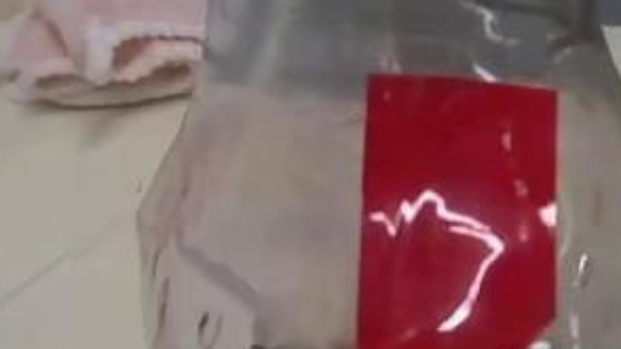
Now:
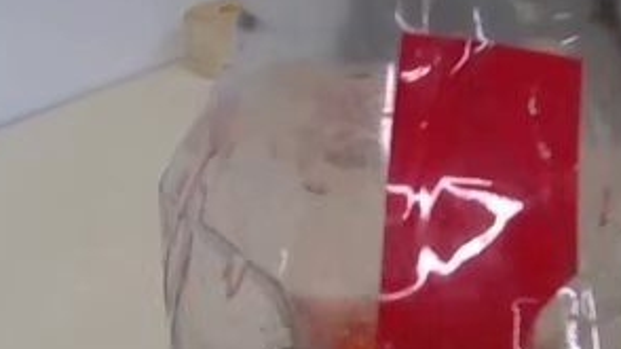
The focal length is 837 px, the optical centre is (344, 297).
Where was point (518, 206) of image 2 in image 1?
moved
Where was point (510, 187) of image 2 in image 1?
moved
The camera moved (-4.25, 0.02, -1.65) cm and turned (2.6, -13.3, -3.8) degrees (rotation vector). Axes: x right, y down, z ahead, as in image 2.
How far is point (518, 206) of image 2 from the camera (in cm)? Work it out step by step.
Same point in image 1: it moved, so can't triangulate
Estimated depth ~ 6.0 cm
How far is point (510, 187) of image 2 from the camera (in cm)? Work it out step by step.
Same point in image 1: it moved, so can't triangulate
Estimated depth ~ 6.0 cm
